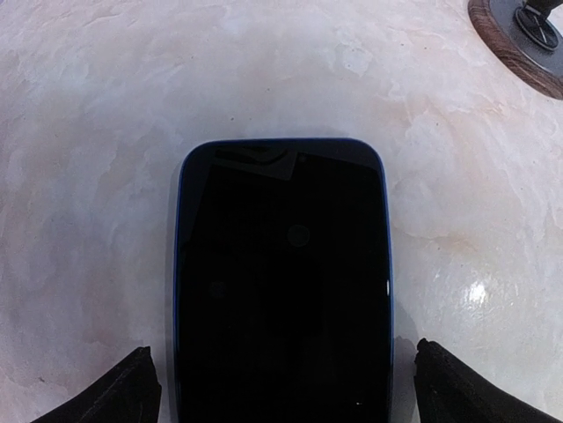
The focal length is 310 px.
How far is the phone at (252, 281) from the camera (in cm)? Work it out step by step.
Real size: about 7.0 cm
Edge pixels: (175, 281), (391, 281)
Apparent size = 391 - 175 = 216 px
Depth = focal length * real size / apparent size = 310 * 7.0 / 216 = 10.0 cm
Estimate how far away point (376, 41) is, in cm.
13.2
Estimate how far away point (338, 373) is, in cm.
8.8
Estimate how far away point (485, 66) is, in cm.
13.0
